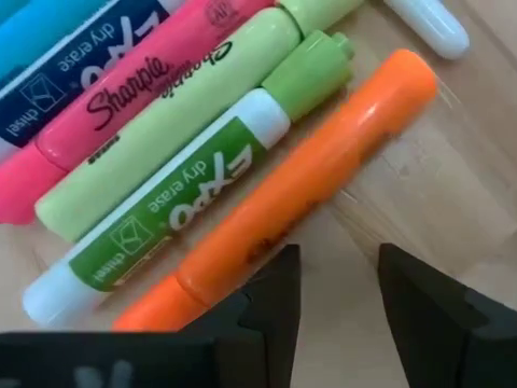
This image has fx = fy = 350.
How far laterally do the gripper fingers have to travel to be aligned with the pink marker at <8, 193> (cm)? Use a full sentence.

The TCP must translate sideways to align with the pink marker at <8, 193>, by 10.3cm to the left.

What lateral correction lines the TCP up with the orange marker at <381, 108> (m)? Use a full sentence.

The side-to-side move that centers the gripper on the orange marker at <381, 108> is 0.010m to the right.

